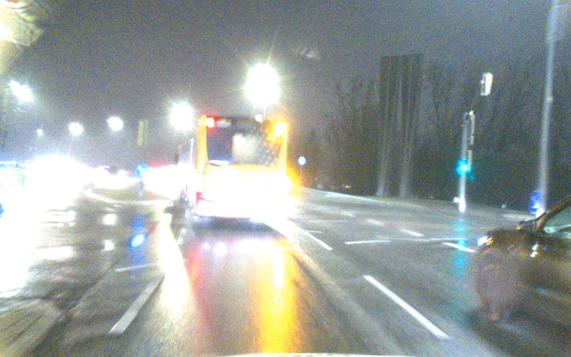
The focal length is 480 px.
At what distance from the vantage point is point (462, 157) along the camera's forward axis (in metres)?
27.6

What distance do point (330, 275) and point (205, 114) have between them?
21.1 feet

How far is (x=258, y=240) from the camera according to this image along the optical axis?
514 inches

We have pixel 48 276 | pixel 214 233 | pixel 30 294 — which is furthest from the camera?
pixel 214 233

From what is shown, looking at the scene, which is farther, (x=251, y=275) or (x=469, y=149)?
(x=469, y=149)

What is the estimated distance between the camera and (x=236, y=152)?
12.9 m

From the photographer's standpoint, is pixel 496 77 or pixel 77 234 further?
pixel 496 77

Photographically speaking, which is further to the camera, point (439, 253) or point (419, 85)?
point (419, 85)

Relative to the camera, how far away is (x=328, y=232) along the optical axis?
1384 centimetres

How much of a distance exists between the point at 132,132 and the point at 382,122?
26312mm

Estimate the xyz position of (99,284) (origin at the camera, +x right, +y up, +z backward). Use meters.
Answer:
(-2.52, -1.36, -6.55)

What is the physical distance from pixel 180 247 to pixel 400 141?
34.5 meters

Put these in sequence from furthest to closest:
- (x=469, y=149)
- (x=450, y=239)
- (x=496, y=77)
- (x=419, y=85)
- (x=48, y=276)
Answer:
(x=419, y=85) → (x=469, y=149) → (x=496, y=77) → (x=450, y=239) → (x=48, y=276)

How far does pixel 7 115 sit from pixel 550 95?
132ft

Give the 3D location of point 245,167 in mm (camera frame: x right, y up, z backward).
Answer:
(-1062, 281, -12903)

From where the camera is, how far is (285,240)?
13.1m

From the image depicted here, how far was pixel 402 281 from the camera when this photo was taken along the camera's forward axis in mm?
7402

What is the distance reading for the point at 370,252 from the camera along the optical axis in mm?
10448

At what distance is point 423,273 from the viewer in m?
8.11

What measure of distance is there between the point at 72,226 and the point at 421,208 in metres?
20.1

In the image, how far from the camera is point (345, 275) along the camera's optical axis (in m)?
7.75

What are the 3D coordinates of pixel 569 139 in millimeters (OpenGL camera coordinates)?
(8722, 1132, -14703)

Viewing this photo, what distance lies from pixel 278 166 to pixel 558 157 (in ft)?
24.8
